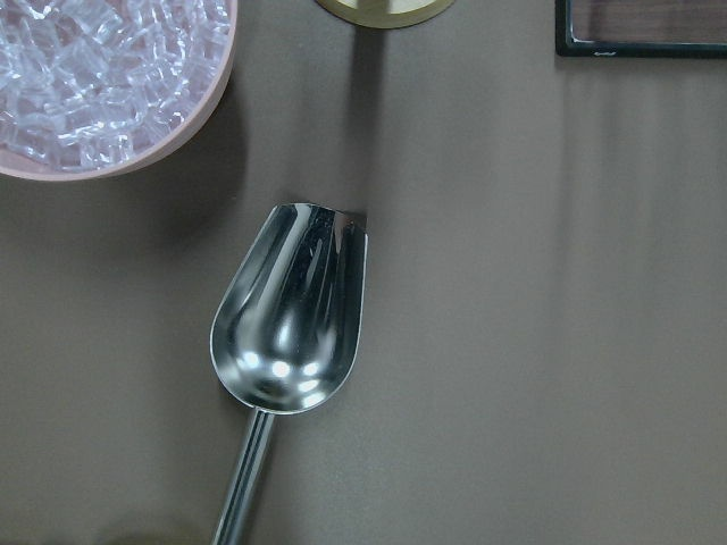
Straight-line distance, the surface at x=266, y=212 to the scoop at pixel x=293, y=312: 7.8 cm.
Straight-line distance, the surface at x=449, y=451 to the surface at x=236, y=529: 15.4 cm.
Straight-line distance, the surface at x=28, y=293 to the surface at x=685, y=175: 47.3 cm.
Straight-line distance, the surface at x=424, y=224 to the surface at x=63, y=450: 29.9 cm.
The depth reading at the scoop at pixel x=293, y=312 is 34.0 cm.
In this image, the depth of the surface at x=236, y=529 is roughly 35.1 cm.
